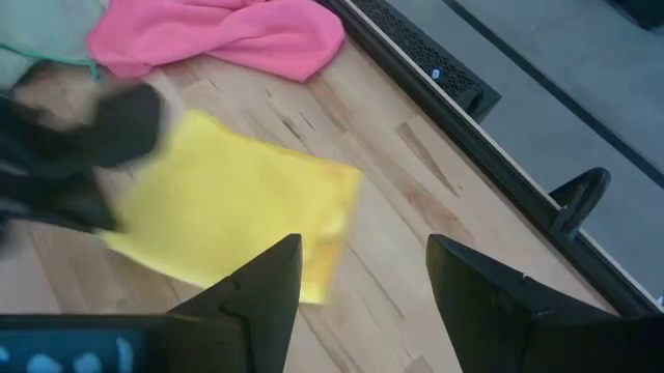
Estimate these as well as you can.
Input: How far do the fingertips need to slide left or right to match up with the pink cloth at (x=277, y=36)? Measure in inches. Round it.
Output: left by 3 inches
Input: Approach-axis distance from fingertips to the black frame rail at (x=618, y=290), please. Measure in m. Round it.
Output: 0.17 metres
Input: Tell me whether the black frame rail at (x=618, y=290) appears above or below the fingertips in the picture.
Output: below
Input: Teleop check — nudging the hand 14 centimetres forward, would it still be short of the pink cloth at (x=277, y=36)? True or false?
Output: true
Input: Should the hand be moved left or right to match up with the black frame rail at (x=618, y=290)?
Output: right
